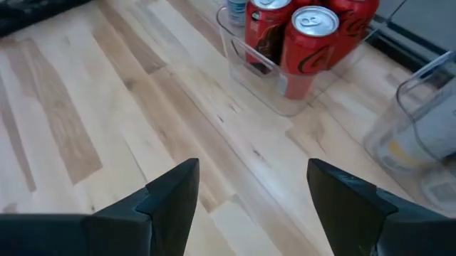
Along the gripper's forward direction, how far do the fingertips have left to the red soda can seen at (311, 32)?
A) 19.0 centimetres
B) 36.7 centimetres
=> A
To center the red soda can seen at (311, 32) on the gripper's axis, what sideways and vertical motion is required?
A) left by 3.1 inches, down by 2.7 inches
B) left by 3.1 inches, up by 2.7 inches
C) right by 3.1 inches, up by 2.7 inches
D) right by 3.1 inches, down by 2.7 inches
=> C
